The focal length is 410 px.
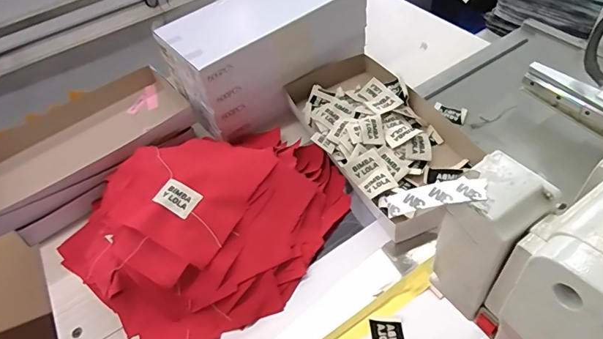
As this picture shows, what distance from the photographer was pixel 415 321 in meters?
0.442

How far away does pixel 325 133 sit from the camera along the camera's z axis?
1.964ft

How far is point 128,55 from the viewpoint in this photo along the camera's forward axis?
1059 millimetres

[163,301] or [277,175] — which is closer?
[163,301]

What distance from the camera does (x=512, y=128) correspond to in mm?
606

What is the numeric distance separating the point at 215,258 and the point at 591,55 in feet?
1.734

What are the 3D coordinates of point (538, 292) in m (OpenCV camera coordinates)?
(0.125, 0.064, 0.223)

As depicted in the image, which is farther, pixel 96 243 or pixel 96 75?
pixel 96 75

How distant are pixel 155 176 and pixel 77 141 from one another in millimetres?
252

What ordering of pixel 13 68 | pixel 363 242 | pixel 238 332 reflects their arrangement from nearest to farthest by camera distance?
pixel 238 332 < pixel 363 242 < pixel 13 68

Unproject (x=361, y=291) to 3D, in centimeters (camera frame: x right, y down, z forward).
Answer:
(7.0, 14.1, 49.1)

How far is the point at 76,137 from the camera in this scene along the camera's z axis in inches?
26.36

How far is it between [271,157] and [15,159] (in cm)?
42.4

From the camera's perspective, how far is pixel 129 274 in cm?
47.1

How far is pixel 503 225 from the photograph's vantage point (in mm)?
233

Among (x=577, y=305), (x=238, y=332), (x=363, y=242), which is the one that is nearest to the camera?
(x=577, y=305)

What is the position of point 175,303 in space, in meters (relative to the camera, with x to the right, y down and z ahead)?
(-0.139, 0.147, 0.462)

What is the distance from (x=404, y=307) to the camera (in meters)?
0.453

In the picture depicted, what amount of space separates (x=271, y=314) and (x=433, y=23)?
0.639 meters

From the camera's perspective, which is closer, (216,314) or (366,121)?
(216,314)

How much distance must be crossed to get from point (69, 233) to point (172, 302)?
0.771ft

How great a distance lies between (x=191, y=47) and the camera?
604mm

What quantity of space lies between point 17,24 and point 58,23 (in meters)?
0.091
